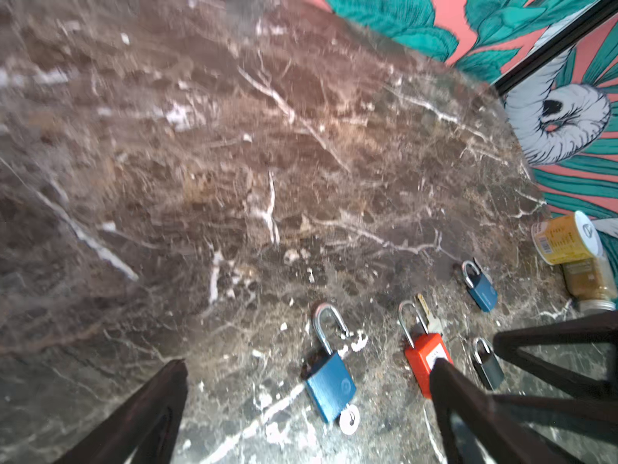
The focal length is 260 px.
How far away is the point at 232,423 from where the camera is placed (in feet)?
0.61

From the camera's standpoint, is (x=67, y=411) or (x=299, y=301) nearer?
(x=67, y=411)

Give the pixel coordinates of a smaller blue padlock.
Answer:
[481, 287]

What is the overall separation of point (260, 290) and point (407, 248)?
0.19m

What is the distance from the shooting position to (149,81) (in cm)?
23.4

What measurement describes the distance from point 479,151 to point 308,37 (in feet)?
1.21

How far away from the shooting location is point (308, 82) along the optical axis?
33.4 cm

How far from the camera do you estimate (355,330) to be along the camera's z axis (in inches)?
10.03

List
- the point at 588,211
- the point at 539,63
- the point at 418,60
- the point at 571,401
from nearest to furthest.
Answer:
the point at 571,401 < the point at 418,60 < the point at 588,211 < the point at 539,63

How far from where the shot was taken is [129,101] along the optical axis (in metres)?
0.22

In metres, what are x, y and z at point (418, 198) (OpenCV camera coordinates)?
(0.153, -0.045, 0.364)

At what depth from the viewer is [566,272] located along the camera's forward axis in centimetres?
48.5

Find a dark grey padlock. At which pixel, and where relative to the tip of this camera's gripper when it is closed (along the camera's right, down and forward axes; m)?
(487, 368), offset (0.207, 0.098, 0.210)

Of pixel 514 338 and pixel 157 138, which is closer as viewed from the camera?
pixel 514 338

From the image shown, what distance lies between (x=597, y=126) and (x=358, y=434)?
74.8 cm

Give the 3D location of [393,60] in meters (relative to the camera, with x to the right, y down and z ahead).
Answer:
(0.149, -0.284, 0.454)

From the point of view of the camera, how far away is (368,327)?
0.861 ft

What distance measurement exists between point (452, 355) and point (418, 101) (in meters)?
0.37

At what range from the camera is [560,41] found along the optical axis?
1.899ft
